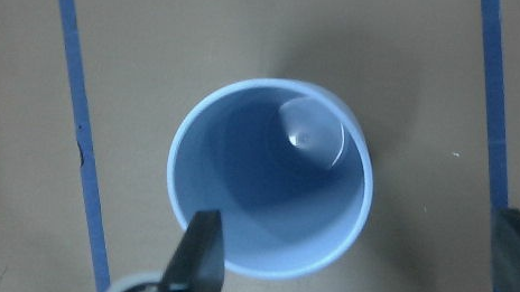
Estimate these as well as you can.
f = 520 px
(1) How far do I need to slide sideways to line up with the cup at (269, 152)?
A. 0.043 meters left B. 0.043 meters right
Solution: A
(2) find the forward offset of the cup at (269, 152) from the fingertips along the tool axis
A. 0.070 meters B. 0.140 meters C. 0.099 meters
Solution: B
